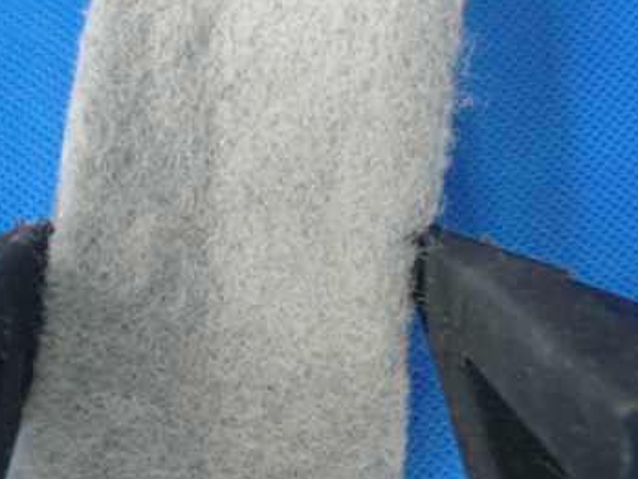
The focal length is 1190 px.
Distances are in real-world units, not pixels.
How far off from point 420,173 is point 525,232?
3.6 centimetres

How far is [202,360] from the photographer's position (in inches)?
6.52

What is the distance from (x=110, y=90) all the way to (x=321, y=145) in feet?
0.098

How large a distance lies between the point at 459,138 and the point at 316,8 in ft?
0.139

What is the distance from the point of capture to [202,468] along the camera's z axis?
16.7 centimetres

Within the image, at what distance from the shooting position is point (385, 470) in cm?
16.7

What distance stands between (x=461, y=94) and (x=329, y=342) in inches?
2.07

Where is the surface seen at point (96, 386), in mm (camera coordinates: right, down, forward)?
(-31, 20, 163)

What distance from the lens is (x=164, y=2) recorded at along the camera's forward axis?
16.1cm

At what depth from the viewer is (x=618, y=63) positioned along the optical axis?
197 millimetres

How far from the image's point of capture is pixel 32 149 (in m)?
0.192

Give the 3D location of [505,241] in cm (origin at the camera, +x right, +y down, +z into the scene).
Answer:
(3.0, 0.0, 19.3)

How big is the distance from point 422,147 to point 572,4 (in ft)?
0.164

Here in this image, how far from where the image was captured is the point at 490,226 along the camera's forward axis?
19.3 cm

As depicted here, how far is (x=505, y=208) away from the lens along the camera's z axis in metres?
0.194

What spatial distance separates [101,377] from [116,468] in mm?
13

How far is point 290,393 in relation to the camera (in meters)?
0.166

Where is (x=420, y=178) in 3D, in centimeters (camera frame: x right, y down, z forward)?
(1.4, -0.8, 16.5)
